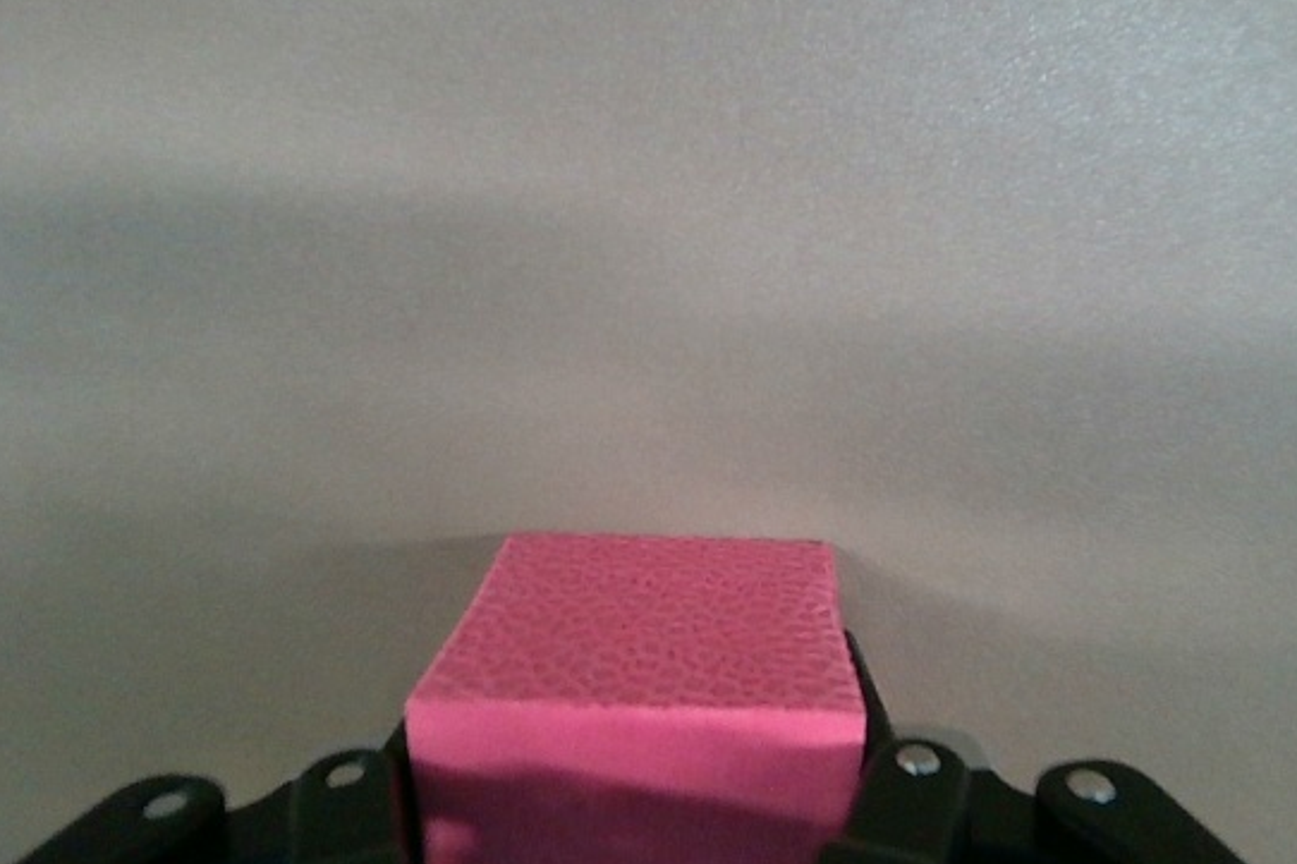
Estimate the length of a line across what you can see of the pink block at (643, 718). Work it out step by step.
Real size ≈ 5.6 cm
Endpoints: (408, 718), (865, 718)
Size in the image = 865 - 408 = 457 px
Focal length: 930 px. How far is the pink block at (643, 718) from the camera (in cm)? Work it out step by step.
Distance from the camera = focal length · real size / size in the image = 930 · 5.6 / 457 = 11.4 cm
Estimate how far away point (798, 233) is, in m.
0.16
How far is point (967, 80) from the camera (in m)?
0.16
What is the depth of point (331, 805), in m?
0.10
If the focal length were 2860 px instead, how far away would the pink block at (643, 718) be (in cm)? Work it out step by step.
Distance from the camera = focal length · real size / size in the image = 2860 · 5.6 / 457 = 35.0 cm
